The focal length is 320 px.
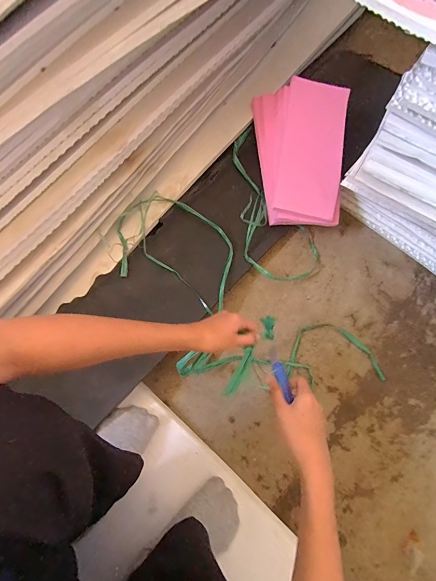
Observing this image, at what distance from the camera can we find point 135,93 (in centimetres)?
55.8

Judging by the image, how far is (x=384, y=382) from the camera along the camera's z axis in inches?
23.20

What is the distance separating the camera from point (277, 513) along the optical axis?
542mm

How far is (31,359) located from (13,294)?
0.317 metres

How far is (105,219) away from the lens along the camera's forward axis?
58.6cm

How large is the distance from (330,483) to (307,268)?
39.5cm

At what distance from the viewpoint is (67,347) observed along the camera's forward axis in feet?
0.946

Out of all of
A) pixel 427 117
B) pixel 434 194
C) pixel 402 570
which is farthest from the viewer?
pixel 402 570

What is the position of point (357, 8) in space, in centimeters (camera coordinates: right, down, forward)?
(30.6, -61.7, 69.2)

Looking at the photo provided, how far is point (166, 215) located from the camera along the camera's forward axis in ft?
2.030

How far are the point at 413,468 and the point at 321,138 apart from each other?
626mm

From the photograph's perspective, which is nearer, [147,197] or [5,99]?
[5,99]

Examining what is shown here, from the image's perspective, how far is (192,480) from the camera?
53.5 cm

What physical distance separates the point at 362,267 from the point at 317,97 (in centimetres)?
34.5

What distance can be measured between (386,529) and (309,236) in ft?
1.767

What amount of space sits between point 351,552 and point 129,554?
0.354 metres

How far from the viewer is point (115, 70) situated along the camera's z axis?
0.529m

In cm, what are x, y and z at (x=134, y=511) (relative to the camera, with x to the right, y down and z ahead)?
(-12.9, 34.1, 48.9)

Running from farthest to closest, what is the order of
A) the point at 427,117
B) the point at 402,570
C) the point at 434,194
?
the point at 402,570, the point at 434,194, the point at 427,117

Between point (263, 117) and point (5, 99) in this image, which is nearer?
point (5, 99)

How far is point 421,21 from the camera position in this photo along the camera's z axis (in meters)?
0.323

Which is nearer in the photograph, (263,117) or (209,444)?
(209,444)

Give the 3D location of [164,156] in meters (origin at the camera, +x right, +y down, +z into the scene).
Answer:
(-0.104, -0.258, 0.612)
